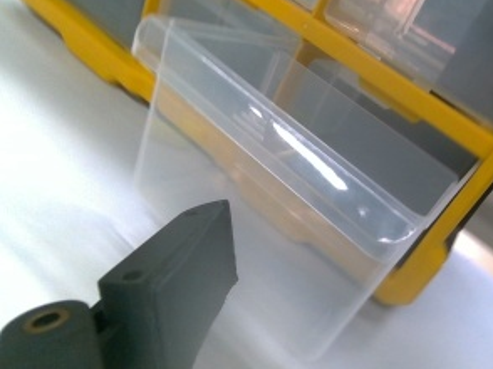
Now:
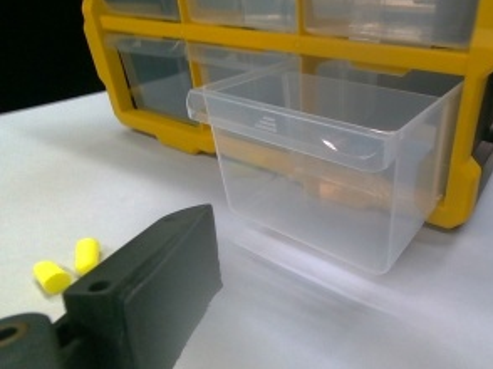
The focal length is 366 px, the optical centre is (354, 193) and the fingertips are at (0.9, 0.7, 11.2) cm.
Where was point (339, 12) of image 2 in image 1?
[364, 11]
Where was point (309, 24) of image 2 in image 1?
[329, 9]
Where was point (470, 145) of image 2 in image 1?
[450, 230]
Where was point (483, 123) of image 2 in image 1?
[467, 209]
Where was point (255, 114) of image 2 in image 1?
[237, 98]
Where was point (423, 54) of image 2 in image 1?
[447, 113]
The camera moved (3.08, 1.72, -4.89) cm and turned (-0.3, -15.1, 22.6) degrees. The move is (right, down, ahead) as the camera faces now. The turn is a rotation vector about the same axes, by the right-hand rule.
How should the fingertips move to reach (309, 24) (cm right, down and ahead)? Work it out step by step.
Same point in image 1: (329, 9)
Lens distortion: small
Without the rotation = (329, 9) rotated by (0.3, 15.1, -22.6) degrees = (354, 13)
Parallax in x = 354 − 309 = 45 px
Pixels from centre = 354 − 354 = 0 px
Depth = (focal length × move right − pixels from centre × move ahead) / parallax = (366 × 3.08 − 0 × (-4.89)) / 45 = (1127.28 − 0) / 45 = 1127.28 / 45 = 25.1 cm
Right of the camera = (x − centre x) × depth / focal length = (309 − 354) × 25.1 / 366 = -3.1 cm
Down from the camera = (y − centre y) × depth / focal length = (24 − 193) × 25.1 / 366 = -11.6 cm
From the fingertips = (right, down, depth) − fingertips = (-3.1, -11.6, 25.1) − (0.9, 0.7, 11.2) = (-4.0, -12.3, 13.9) cm
Would the fingertips close on that exact spot? no
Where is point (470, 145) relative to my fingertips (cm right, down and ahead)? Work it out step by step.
Same point in image 1: (450, 230)
Lens distortion: small
Without the rotation = (450, 230) rotated by (0.3, 15.1, -22.6) degrees = (569, 168)
Parallax in x = 569 − 470 = 99 px
Pixels from centre = 569 − 354 = 215 px
Depth = (focal length × move right − pixels from centre × move ahead) / parallax = (366 × 3.08 − 215 × (-4.89)) / 99 = (1127.28 − (-1051.35)) / 99 = 2178.63 / 99 = 22.0 cm
Right of the camera = (x − centre x) × depth / focal length = (470 − 354) × 22.0 / 366 = 7.0 cm
Down from the camera = (y − centre y) × depth / focal length = (145 − 193) × 22.0 / 366 = -2.9 cm
From the fingertips = (right, down, depth) − fingertips = (7.0, -2.9, 22.0) − (0.9, 0.7, 11.2) = (6.1, -3.6, 10.8) cm
Would the fingertips close on that exact spot? no
